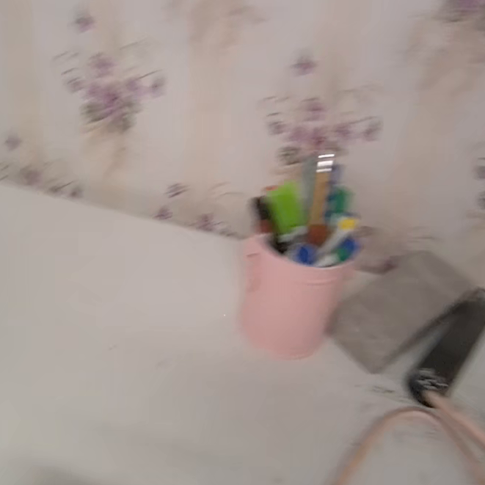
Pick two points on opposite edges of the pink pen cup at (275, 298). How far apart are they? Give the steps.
Actual size ≈ 8.1 cm
Edges: (243, 290), (332, 314)
Size in the image = √((332 - 243)² + (314 - 290)²) = 92 px
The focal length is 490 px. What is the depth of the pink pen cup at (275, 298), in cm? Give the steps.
Depth = focal length × actual size / size in the image = 490 × 8.1 / 92 = 43.1 cm
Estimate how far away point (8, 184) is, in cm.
63.0
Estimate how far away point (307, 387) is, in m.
0.459
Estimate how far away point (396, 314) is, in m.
0.488
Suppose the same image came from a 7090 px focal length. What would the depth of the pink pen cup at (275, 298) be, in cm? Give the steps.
Depth = focal length × actual size / size in the image = 7090 × 8.1 / 92 = 624.2 cm
